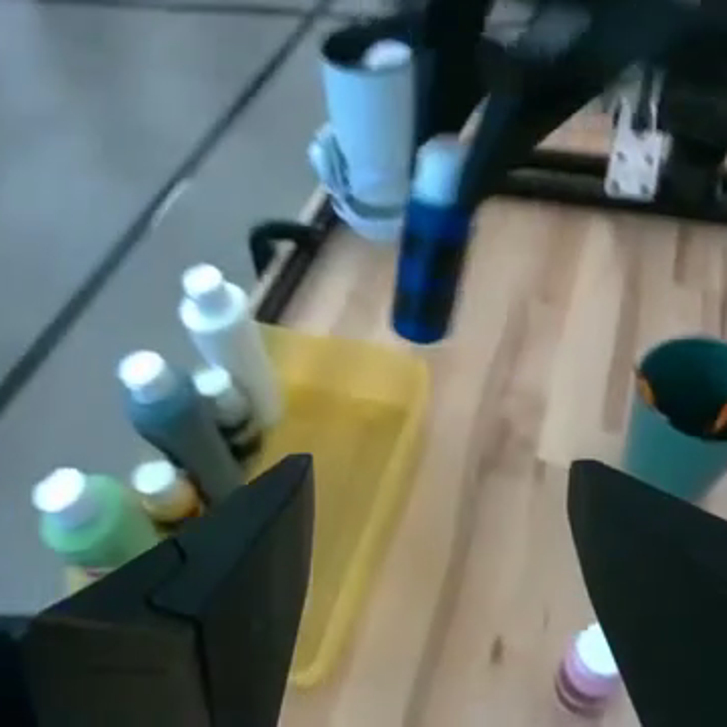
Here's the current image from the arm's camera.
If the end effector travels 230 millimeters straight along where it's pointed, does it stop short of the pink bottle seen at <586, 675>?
No.
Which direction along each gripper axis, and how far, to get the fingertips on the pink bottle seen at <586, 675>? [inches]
Using the gripper's own axes, the move from the fingertips to the pink bottle seen at <586, 675> is 4.0 inches to the right, 8.8 inches down and 7.1 inches forward.
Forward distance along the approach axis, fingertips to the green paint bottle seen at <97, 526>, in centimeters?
Depth-wise, along the approach, the green paint bottle seen at <97, 526> lies in front of the fingers by 22.4 centimeters.
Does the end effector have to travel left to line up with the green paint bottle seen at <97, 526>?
Yes.
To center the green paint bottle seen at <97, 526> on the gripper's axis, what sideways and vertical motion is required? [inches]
The sideways and vertical offset from the gripper's axis to the green paint bottle seen at <97, 526> is 6.9 inches to the left and 6.2 inches down.
